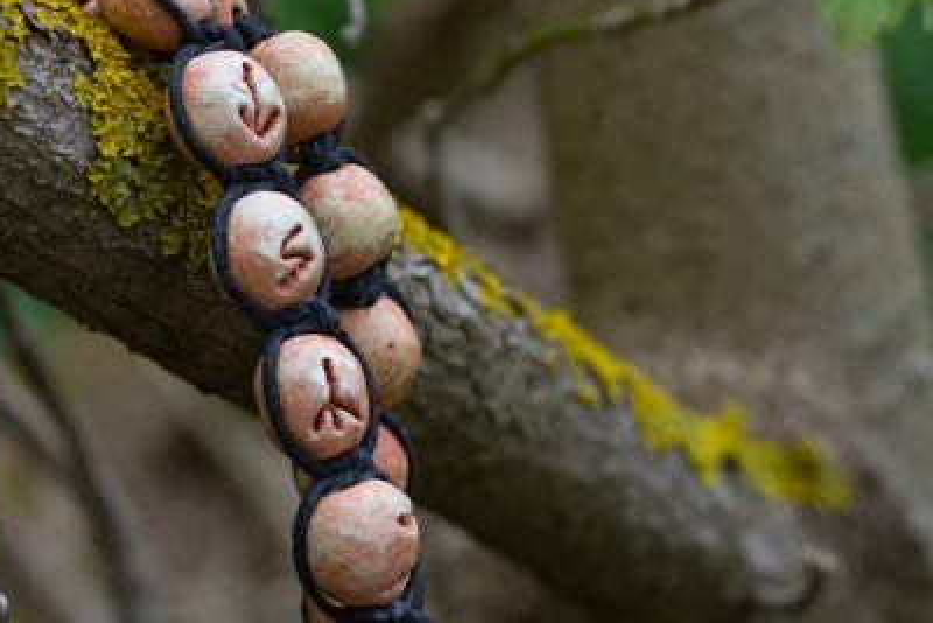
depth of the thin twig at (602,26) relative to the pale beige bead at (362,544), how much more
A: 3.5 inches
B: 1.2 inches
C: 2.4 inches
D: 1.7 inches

A

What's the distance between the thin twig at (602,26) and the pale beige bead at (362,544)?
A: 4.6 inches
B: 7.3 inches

A

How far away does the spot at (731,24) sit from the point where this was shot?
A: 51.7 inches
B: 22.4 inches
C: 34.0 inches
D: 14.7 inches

D

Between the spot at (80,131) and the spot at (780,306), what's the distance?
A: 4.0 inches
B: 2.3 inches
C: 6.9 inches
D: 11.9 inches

C

